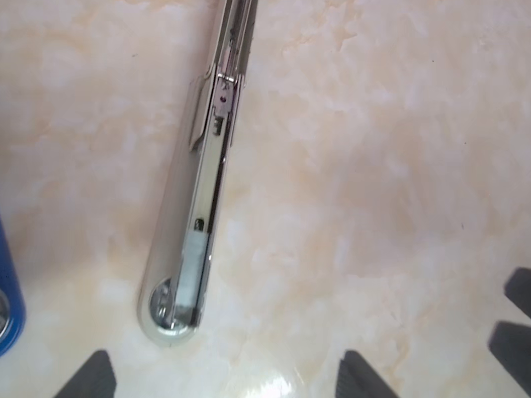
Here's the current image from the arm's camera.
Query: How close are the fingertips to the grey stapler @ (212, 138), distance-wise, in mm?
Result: Straight-line range from the fingertips to the grey stapler @ (212, 138): 130mm.
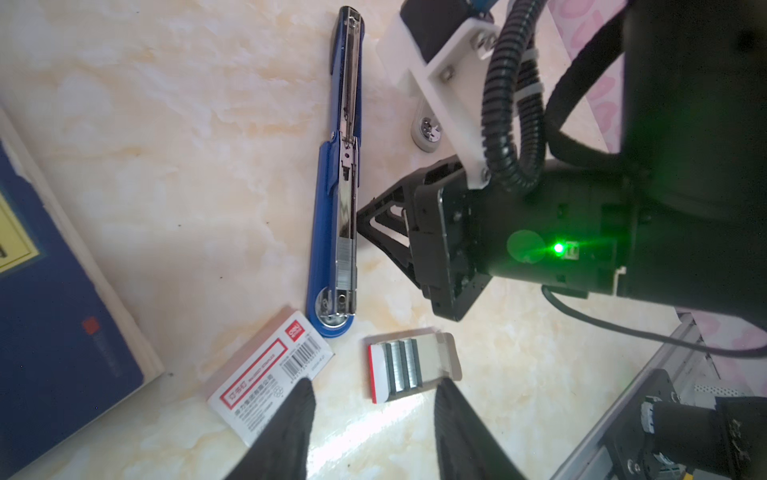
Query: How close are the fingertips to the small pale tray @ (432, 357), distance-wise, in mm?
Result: Straight-line range from the fingertips to the small pale tray @ (432, 357): 160mm.
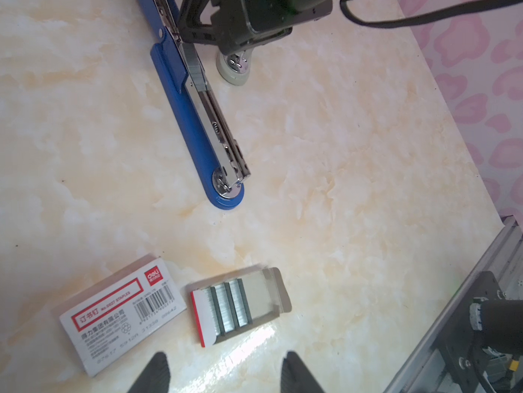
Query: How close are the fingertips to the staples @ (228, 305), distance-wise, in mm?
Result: Straight-line range from the fingertips to the staples @ (228, 305): 112mm.
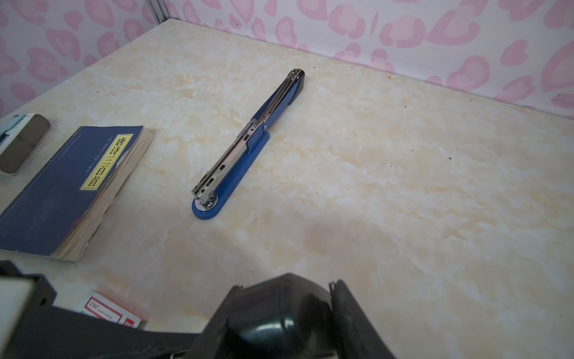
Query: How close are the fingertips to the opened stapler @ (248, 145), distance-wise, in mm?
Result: Straight-line range from the fingertips to the opened stapler @ (248, 145): 217mm.
